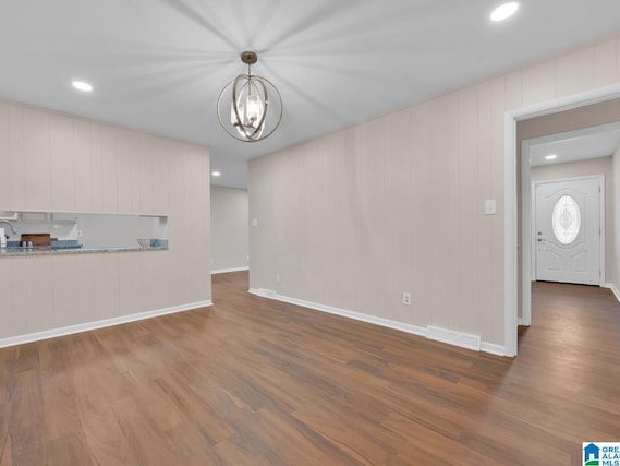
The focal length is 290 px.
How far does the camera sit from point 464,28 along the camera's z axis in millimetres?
2067

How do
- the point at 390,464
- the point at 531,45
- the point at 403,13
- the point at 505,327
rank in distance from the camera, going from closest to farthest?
the point at 390,464 < the point at 403,13 < the point at 531,45 < the point at 505,327

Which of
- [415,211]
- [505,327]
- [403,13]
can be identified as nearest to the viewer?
[403,13]

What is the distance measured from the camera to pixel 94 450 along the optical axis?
146cm

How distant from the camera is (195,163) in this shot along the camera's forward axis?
171 inches

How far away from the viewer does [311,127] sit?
384cm

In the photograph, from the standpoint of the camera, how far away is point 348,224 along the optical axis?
12.8 ft

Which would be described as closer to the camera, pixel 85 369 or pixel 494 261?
pixel 85 369

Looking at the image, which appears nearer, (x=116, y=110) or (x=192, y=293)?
(x=116, y=110)

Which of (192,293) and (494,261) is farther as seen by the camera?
(192,293)

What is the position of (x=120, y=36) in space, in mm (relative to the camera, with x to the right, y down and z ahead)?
(-1348, -1391, 1965)

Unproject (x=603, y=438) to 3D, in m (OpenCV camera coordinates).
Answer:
(1.57, 1.10, 1.63)

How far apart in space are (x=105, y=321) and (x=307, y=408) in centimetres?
297

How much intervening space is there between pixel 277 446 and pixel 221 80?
2.84 meters

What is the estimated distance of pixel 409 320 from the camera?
10.8 feet

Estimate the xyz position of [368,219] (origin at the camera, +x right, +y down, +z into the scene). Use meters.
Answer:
(0.73, -0.17, 3.68)

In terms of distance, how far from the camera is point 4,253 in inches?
111

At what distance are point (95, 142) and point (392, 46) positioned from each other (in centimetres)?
349

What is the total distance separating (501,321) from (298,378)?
192cm

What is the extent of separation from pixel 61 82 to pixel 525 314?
5.55 meters

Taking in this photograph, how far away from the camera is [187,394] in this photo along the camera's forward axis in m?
1.99

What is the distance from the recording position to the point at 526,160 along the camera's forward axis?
3.64m

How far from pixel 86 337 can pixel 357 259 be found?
3.28 m
